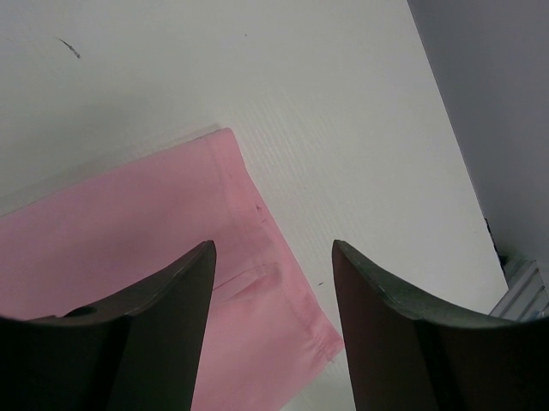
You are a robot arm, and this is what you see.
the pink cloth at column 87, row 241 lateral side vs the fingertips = Left.
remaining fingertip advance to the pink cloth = 3.2 cm.
